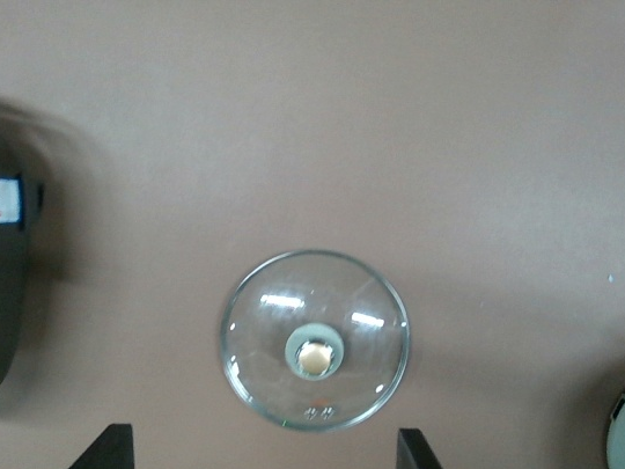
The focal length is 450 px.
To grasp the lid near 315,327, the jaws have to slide right.
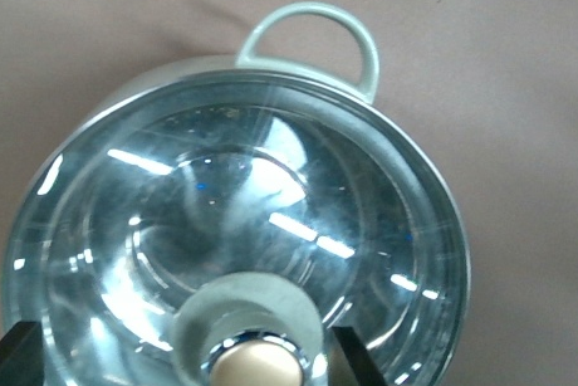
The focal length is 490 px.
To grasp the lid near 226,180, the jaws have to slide right.
